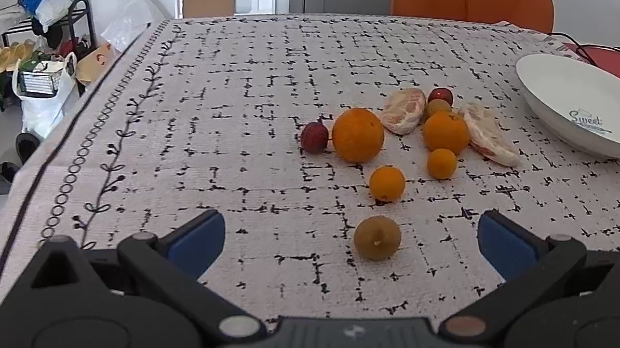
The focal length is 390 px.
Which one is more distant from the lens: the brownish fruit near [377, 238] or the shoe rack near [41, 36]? the shoe rack
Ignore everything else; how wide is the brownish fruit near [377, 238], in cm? Maybe 2.8 cm.
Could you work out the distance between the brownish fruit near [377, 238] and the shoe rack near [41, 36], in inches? Somewhere around 75.9 in.
